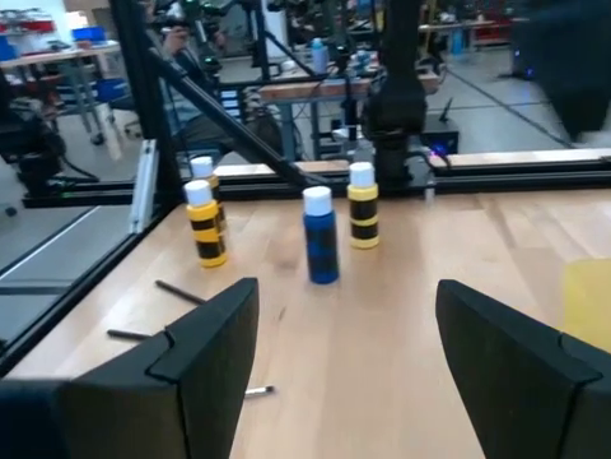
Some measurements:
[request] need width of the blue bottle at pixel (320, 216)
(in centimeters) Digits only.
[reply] 3
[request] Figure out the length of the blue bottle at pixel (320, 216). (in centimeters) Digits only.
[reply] 10
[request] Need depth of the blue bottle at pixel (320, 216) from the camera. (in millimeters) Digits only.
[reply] 408
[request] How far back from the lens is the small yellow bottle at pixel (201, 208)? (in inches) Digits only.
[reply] 18
